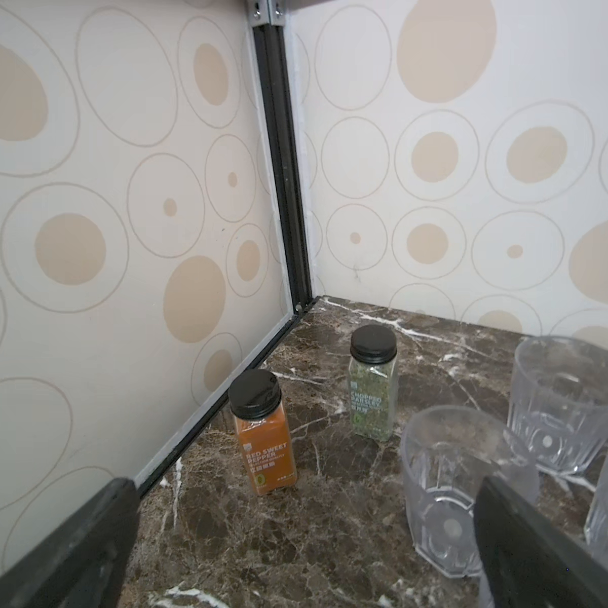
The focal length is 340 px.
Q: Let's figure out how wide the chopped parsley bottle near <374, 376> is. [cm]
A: About 4.5 centimeters.
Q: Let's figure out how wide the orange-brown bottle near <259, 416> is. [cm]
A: About 4.2 centimeters.
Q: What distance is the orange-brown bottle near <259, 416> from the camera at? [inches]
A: About 10.6 inches.
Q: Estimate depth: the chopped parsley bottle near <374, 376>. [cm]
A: About 31.1 centimeters.
